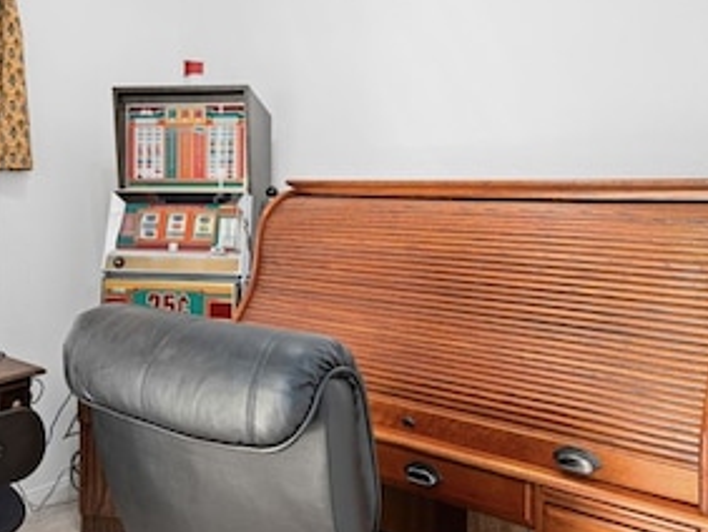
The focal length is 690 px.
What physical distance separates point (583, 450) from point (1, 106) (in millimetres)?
2569

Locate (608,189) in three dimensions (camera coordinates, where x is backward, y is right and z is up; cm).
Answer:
(-176, 63, 20)

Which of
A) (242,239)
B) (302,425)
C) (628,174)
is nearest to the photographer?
(302,425)

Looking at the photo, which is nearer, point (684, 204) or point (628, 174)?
point (684, 204)

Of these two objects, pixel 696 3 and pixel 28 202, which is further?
pixel 28 202

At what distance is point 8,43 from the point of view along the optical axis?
2.80 meters

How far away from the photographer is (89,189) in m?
3.30

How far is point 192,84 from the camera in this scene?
10.0 feet

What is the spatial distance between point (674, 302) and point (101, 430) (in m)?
1.24

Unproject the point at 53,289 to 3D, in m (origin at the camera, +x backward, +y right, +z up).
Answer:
(-3.22, -1.43, -0.10)

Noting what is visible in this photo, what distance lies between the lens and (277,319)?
2.20 m

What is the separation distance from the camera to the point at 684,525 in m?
1.50

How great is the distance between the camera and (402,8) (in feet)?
9.26

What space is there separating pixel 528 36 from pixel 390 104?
642 mm

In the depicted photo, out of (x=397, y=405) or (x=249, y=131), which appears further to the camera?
(x=249, y=131)

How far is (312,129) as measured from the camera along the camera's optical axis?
3.17 meters

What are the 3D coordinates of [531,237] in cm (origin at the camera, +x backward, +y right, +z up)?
(-184, 46, 9)

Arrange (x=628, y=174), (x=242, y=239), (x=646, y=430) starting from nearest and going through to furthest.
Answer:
(x=646, y=430) < (x=628, y=174) < (x=242, y=239)

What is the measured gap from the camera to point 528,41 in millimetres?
2552

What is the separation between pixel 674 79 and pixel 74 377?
2.06m

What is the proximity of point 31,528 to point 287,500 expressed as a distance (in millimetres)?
2500

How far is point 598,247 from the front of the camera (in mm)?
1740

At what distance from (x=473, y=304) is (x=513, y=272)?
0.14 m
